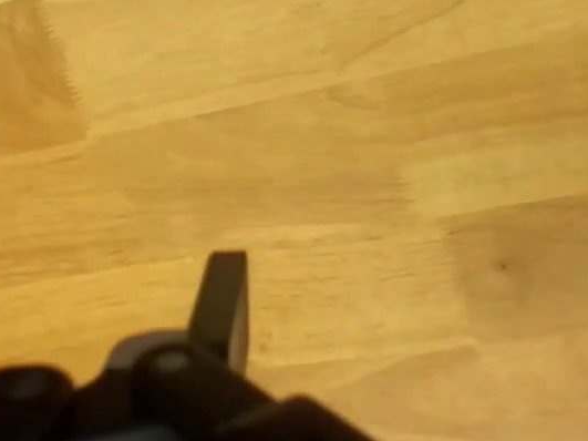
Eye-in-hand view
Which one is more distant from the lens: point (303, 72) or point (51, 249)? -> point (51, 249)
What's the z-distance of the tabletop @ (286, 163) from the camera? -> 40.7 cm
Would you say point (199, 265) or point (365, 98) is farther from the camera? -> point (199, 265)
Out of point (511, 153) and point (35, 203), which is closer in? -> point (511, 153)
